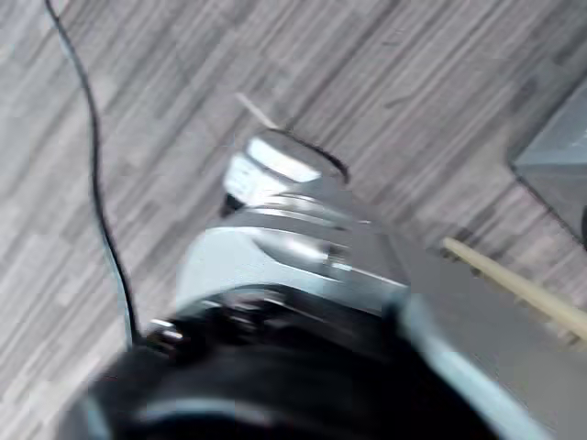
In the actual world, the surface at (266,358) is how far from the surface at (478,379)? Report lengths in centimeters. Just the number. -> 7.6
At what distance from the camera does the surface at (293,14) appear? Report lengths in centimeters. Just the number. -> 67.3
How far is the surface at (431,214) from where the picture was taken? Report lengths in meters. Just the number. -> 0.640
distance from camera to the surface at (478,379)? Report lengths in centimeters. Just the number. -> 10.0
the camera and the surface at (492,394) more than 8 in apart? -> No
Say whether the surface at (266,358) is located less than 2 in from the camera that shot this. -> No
